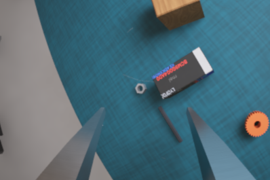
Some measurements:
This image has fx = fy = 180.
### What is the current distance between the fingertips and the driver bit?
2.4 inches

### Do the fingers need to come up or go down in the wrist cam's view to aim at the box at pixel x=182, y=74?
up

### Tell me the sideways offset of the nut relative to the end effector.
left by 0.4 inches

